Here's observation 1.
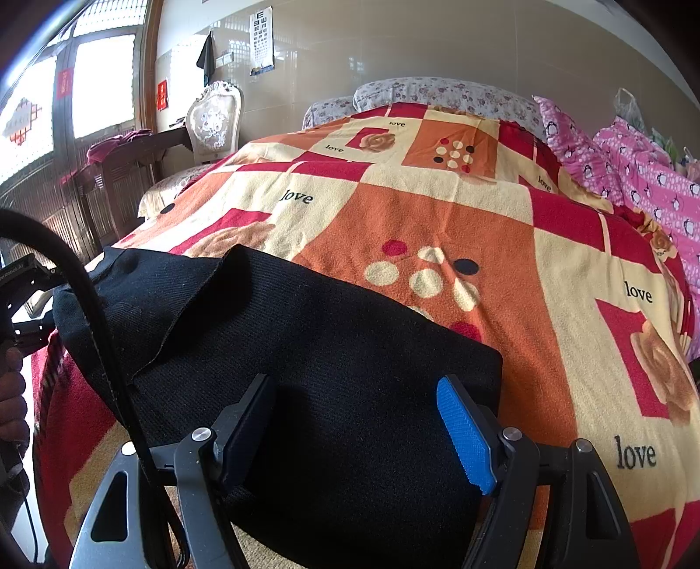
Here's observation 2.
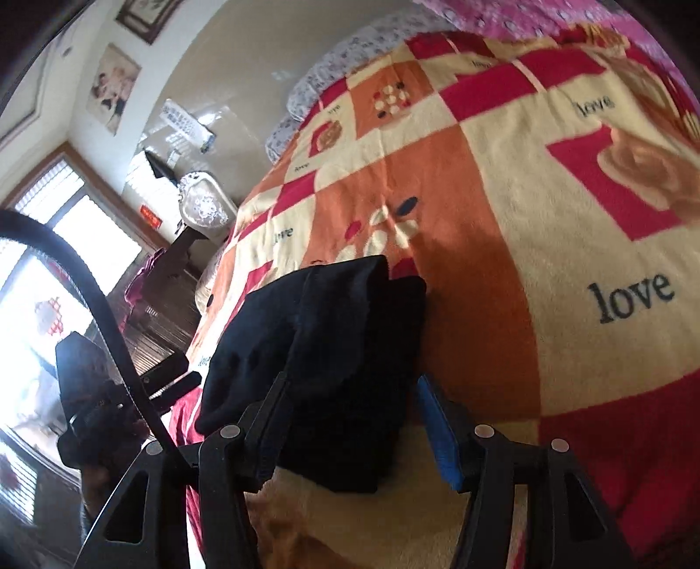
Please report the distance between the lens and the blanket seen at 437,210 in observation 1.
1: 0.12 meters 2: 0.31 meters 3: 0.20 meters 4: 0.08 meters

2

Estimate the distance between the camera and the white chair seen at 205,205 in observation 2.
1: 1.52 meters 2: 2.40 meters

1

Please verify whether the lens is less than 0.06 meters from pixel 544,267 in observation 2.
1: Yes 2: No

2

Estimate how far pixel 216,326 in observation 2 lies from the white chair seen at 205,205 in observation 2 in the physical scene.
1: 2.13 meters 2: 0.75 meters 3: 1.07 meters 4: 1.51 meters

4

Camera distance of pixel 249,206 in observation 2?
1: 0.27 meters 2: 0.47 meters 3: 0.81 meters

3

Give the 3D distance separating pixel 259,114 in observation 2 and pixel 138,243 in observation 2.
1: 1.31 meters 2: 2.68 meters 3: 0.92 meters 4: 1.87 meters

4

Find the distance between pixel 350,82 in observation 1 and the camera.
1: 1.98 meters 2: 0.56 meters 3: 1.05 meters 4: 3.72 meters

3

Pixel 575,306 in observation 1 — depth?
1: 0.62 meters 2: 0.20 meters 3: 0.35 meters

2

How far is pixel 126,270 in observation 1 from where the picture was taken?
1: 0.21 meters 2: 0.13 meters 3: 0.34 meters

1

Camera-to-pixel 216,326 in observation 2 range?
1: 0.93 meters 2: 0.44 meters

2

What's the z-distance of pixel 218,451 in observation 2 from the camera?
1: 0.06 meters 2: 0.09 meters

1

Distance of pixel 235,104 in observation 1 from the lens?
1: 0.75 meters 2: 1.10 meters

2

